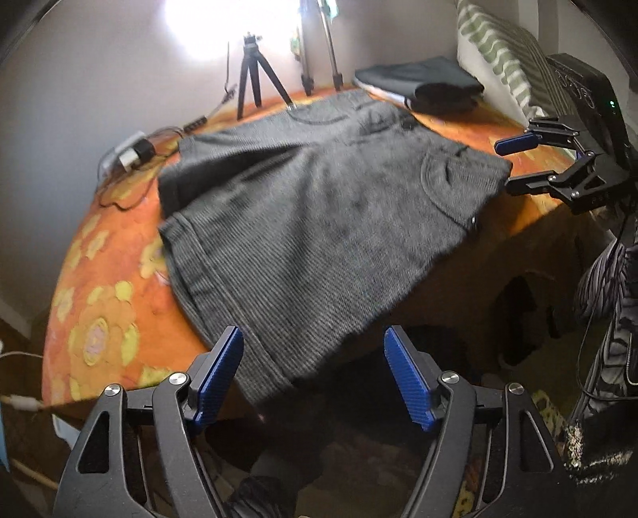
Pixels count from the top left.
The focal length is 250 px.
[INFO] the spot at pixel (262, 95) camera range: 526 mm
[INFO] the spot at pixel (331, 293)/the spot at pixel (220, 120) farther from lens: the spot at pixel (220, 120)
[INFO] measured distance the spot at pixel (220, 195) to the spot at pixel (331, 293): 160 mm
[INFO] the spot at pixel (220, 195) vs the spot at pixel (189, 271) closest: the spot at pixel (189, 271)
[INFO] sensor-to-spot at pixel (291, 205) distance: 213 mm
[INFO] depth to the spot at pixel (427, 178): 224 mm
